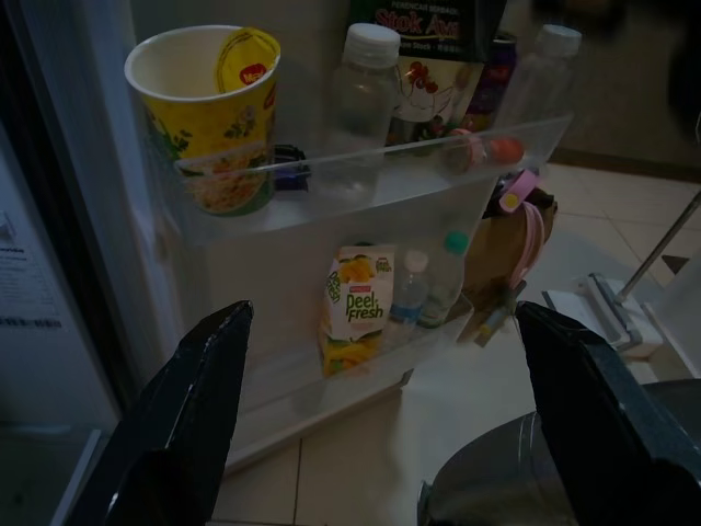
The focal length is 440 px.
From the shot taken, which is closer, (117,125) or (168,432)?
(168,432)

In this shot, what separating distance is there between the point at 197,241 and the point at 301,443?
2.234ft

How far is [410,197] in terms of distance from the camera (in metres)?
0.391

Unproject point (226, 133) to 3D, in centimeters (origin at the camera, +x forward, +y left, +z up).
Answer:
(27.1, 7.8, 8.2)

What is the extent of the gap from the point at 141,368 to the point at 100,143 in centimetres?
29.4

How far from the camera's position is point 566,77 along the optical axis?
0.423m

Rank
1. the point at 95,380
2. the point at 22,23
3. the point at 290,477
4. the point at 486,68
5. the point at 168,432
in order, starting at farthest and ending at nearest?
the point at 290,477
the point at 95,380
the point at 486,68
the point at 22,23
the point at 168,432

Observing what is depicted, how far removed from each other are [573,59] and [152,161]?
39.2cm

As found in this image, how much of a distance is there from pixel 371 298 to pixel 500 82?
0.891 feet

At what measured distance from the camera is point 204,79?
11.84 inches

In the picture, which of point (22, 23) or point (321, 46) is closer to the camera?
point (22, 23)

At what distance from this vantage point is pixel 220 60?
29.2 cm

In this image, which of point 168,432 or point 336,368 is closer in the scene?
point 168,432

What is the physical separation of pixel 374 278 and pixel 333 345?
116mm

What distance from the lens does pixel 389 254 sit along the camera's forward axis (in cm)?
51.3

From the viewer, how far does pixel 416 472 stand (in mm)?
873

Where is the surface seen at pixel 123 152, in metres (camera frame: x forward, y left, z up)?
(0.309, 0.163, 0.080)

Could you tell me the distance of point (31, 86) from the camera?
0.939 ft

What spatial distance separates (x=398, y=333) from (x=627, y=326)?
0.915m

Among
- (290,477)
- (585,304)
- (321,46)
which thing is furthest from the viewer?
(585,304)

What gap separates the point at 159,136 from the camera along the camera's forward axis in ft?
0.920

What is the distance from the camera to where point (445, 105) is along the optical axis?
41.3 cm

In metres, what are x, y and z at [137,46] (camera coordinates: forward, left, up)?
(0.260, 0.129, 0.131)
